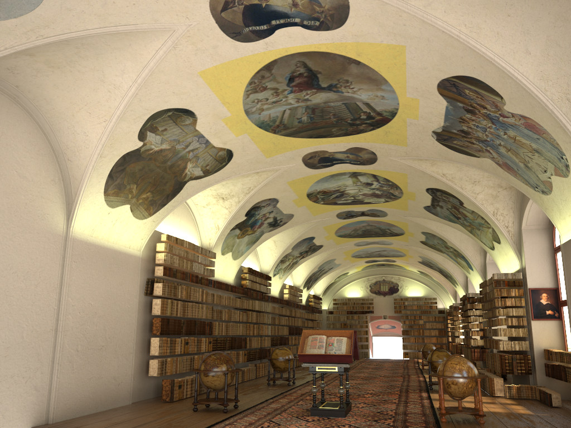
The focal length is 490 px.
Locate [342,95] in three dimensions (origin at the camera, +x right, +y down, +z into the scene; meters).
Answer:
(1.37, -3.09, 11.83)

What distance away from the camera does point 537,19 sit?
787 centimetres

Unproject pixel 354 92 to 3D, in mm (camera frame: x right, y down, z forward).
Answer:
(1632, -3097, 11625)

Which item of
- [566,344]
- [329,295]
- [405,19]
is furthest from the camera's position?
[329,295]

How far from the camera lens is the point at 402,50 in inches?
375

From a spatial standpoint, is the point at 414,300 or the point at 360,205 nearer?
the point at 360,205

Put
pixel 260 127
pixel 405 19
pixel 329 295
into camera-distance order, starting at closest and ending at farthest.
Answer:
pixel 405 19, pixel 260 127, pixel 329 295

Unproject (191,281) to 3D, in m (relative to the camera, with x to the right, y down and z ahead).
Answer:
(-3.09, 1.88, 16.24)

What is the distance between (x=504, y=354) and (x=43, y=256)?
1398 cm

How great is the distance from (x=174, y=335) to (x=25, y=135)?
835 centimetres

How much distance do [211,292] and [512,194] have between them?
1133 cm

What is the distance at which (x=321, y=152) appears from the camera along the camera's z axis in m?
15.6

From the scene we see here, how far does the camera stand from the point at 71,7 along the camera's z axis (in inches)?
305

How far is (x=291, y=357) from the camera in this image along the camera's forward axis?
18.7 m

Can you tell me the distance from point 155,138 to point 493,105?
7553mm

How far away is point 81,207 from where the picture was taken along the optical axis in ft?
37.6

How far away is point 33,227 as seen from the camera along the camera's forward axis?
10345 millimetres

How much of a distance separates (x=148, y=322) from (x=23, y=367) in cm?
493

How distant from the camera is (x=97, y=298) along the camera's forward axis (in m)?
12.2

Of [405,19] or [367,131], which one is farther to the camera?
[367,131]

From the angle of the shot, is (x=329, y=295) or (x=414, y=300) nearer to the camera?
(x=414, y=300)

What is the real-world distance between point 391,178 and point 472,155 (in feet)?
16.2

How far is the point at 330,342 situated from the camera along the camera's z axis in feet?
38.2
